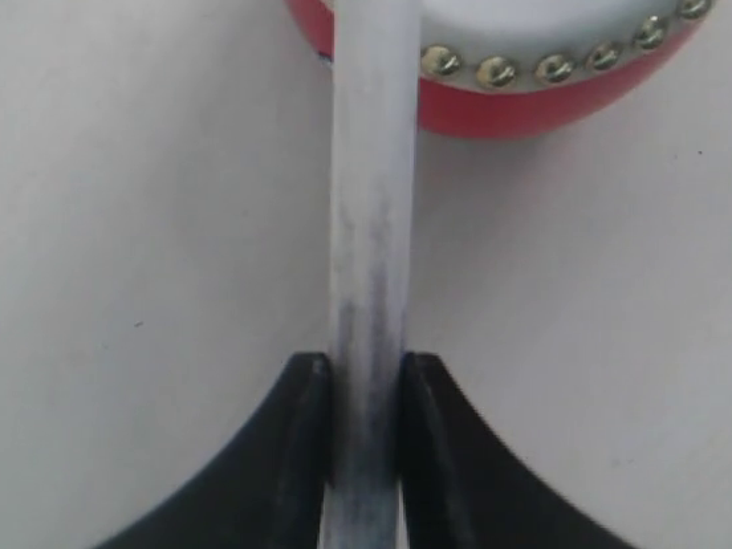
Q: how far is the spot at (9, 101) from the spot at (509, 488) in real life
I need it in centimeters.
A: Roughly 27.1 cm.
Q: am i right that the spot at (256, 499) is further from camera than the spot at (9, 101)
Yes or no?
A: no
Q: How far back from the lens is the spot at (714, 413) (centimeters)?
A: I'd estimate 26.3 cm.
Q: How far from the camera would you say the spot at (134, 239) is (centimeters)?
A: Roughly 27.3 cm from the viewpoint.
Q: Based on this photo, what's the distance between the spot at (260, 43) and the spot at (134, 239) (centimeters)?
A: ~9.7 cm
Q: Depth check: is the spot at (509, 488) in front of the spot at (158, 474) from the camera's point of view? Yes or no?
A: yes
